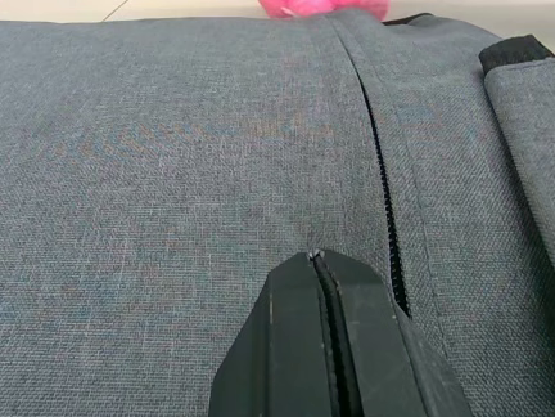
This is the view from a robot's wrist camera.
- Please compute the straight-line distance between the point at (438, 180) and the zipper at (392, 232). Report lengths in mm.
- About 20 mm
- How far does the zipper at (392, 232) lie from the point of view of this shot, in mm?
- About 107 mm
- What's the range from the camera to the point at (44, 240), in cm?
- About 11.2 cm
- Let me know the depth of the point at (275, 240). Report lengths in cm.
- About 10.8 cm
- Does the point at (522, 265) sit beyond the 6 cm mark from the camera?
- Yes
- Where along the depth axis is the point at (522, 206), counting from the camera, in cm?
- About 11.1 cm
